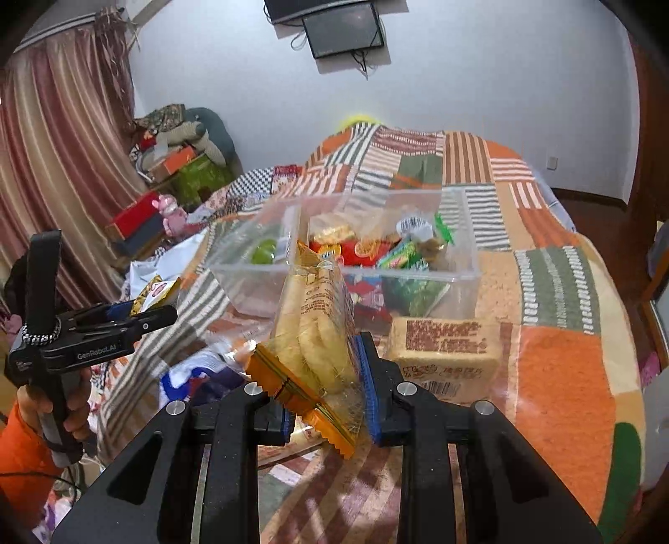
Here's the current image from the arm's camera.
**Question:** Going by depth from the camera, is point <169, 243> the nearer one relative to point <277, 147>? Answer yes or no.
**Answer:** yes

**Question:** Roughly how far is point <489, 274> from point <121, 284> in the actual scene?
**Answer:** approx. 73.7 inches

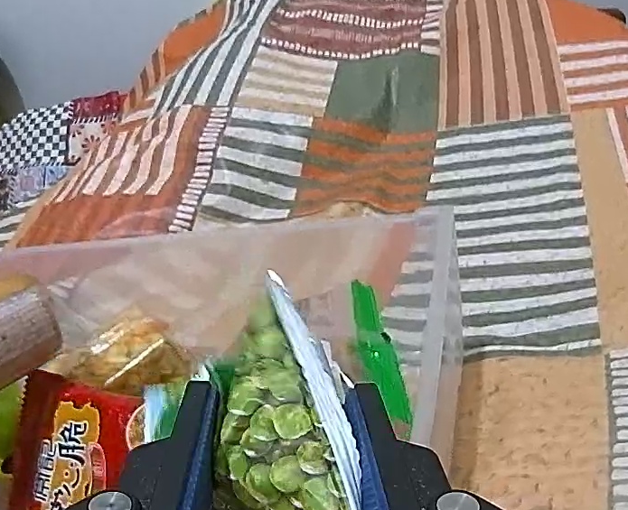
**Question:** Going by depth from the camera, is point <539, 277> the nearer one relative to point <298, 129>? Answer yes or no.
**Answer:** yes

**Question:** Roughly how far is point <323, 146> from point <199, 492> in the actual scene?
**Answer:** approx. 17.0 inches

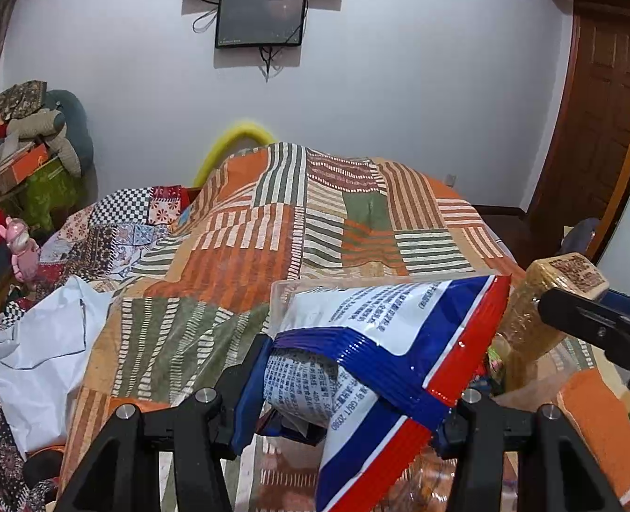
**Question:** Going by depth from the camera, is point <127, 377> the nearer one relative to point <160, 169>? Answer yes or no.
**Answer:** yes

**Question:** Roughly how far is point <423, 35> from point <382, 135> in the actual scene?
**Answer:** approx. 25.4 inches

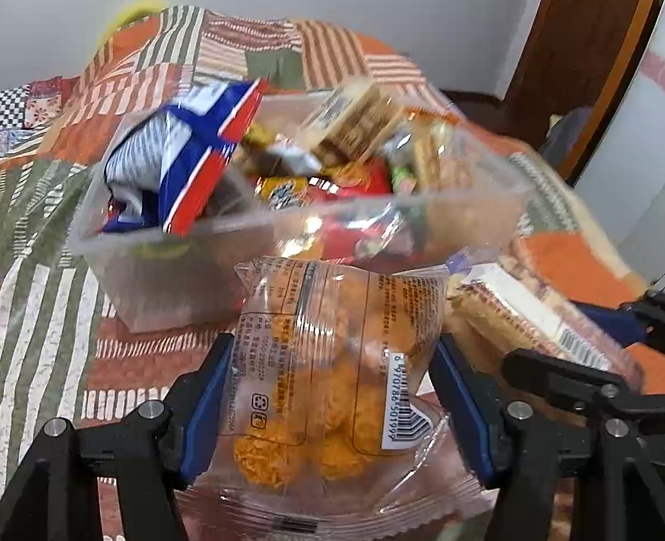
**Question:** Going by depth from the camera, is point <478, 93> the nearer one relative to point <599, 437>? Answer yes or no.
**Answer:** no

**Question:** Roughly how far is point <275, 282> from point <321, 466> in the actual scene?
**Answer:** approx. 2.1 inches

